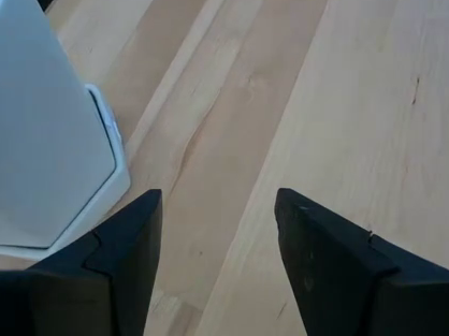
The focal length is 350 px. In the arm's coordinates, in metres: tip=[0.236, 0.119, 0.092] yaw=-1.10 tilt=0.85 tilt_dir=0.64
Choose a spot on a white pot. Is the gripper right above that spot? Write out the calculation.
White pot: pixel (6, 176)
Where the gripper would land: (241, 262)
Offset right in the picture ≈ -0.082 m
Offset up in the picture ≈ 0.017 m
Picture right, in the arm's axes = (cos(yaw), sin(yaw)) = (cos(-1.10), sin(-1.10)) = (0.454, -0.891)
Picture up, in the arm's axes = (-sin(yaw), cos(yaw)) = (0.891, 0.454)
Move = offset right × picture right + offset up × picture up = -0.082 × (0.454, -0.891) + 0.017 × (0.891, 0.454) = (-0.022, 0.081) m
Goal = tip + move = (0.236, 0.119) + (-0.022, 0.081) = (0.214, 0.200) m
Distance to move = √((-0.022)² + 0.081²) = 0.084 m
Lined up (within 0.02 m)? 0.084 ≥ 0.02, so no
